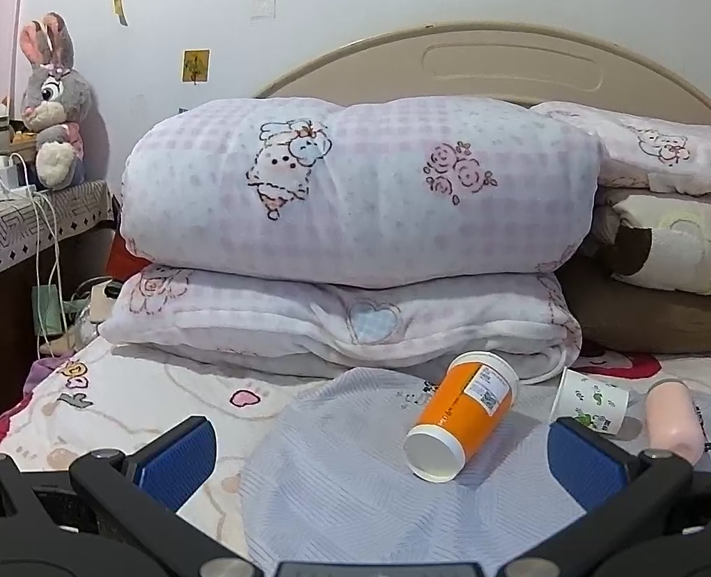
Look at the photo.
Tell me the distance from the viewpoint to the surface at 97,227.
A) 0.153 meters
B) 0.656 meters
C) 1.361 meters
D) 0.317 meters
C
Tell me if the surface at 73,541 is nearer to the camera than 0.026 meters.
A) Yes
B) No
B
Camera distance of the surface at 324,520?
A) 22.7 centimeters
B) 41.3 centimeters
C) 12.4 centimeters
B
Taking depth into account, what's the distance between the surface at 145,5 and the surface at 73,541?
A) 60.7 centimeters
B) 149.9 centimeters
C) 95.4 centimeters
B
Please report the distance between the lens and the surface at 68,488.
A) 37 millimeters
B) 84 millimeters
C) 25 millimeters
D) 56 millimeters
B
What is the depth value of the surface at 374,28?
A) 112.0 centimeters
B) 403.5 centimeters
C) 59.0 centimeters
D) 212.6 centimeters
A
